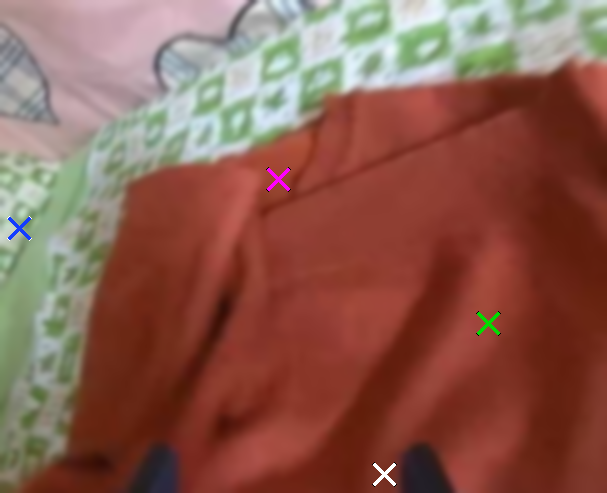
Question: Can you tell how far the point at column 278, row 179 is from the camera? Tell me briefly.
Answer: I'd say 29.7 cm.

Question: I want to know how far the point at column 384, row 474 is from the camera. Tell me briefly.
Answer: I'd say 15.0 cm.

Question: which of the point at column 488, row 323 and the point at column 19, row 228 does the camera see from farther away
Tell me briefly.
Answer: It's the point at column 19, row 228.

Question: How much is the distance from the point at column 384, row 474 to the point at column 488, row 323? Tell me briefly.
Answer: They're about 6.9 cm apart.

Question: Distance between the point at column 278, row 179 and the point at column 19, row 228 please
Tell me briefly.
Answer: Around 51.9 cm.

